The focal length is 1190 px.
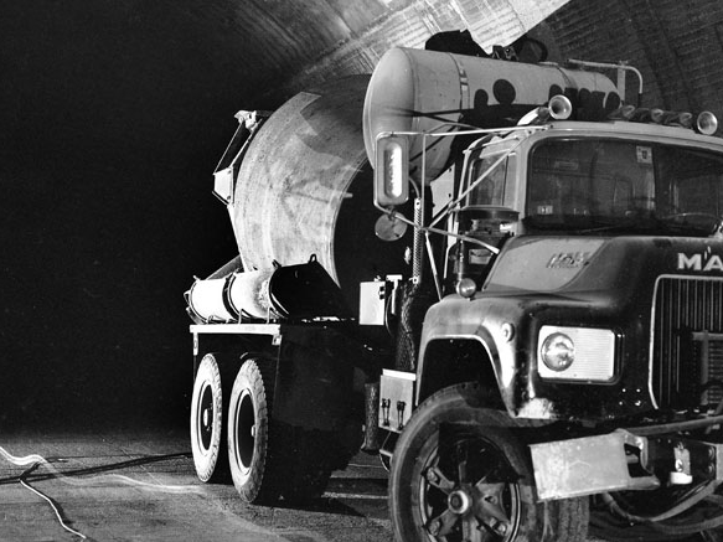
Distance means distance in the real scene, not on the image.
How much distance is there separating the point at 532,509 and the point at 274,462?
3990 millimetres

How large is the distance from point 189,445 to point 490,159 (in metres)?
8.04

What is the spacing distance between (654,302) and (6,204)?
804 inches

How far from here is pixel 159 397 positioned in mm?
20600

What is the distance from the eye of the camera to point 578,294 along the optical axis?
6.25 m

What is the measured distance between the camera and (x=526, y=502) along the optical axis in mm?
5924

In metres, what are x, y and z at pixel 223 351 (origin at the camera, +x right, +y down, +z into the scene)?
(-1.31, 0.77, 11.40)

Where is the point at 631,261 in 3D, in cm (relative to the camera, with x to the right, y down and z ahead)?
(141, -5, 610)

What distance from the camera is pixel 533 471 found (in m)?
5.82

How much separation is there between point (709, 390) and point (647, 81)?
211 inches

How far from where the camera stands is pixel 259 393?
9.68 m

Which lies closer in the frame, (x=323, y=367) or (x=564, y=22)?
(x=323, y=367)

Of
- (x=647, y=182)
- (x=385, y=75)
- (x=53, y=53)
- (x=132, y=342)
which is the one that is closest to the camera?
(x=647, y=182)

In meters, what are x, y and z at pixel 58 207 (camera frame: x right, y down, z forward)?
(-6.22, -1.31, 24.73)

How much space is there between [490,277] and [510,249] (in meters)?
0.21

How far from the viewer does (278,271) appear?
386 inches

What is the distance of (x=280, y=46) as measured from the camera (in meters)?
17.5

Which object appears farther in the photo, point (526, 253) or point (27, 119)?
point (27, 119)

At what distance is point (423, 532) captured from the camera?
6.50m

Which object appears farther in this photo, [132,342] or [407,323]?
[132,342]

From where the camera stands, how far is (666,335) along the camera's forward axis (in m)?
6.14

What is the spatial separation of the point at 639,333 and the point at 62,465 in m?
7.65

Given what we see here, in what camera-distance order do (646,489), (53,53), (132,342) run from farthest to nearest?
1. (132,342)
2. (53,53)
3. (646,489)
